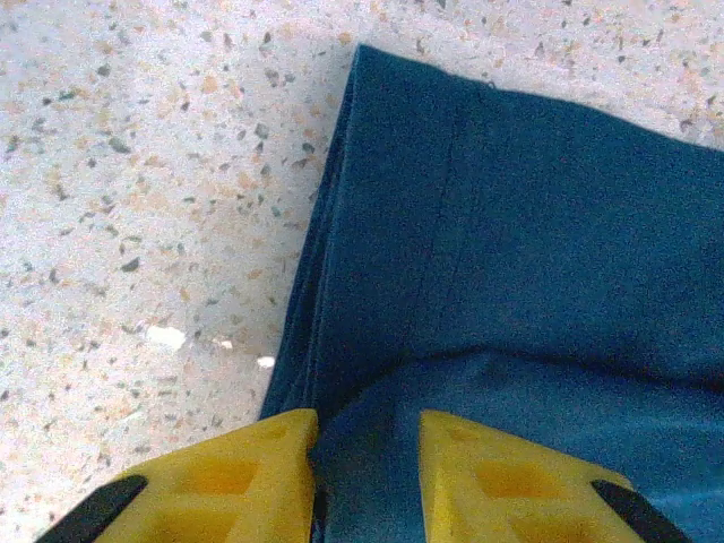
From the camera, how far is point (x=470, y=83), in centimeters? It's 9.1 centimeters away.
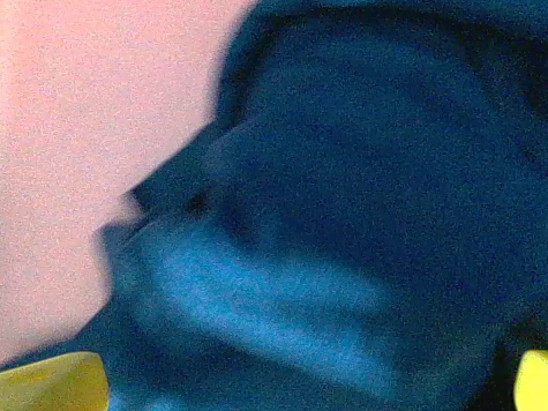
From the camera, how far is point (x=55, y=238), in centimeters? It's 22.3 centimeters away.
